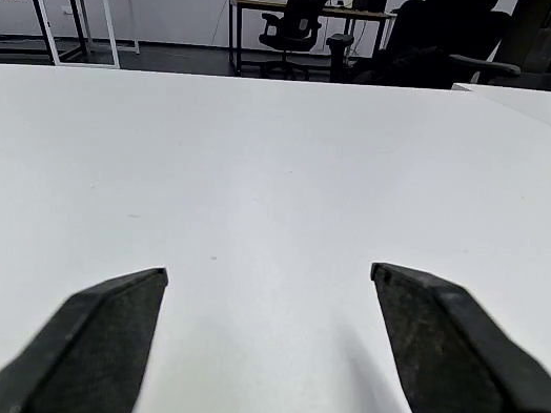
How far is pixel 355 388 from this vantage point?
10.4 cm

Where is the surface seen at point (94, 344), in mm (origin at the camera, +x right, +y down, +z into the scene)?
(-36, 28, 62)

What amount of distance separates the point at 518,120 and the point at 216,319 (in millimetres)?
460

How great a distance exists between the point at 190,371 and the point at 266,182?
0.14 m

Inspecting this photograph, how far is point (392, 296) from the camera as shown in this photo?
0.09 m

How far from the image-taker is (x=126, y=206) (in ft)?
0.61

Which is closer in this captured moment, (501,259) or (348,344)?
(348,344)

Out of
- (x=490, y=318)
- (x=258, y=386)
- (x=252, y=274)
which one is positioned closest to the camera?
(x=490, y=318)

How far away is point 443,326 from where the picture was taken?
2.45 inches

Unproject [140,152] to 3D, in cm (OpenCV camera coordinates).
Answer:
(-10.1, -3.9, 24.5)

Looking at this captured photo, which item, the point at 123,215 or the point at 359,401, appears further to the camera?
the point at 123,215

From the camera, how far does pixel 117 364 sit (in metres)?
0.07

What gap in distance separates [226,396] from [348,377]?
0.04m

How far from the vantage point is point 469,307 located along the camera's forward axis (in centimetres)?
6.3

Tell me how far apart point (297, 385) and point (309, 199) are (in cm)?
12.3

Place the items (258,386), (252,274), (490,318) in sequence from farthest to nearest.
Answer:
(252,274)
(258,386)
(490,318)

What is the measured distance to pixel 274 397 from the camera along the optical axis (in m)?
0.10

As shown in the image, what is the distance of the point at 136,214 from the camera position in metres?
0.18

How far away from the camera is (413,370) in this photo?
7.3 centimetres

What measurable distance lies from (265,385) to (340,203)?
0.13 m

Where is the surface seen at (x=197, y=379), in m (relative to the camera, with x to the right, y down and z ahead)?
(-0.026, 0.058, 0.103)

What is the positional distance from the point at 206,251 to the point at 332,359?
0.263 feet

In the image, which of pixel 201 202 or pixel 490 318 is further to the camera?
pixel 201 202
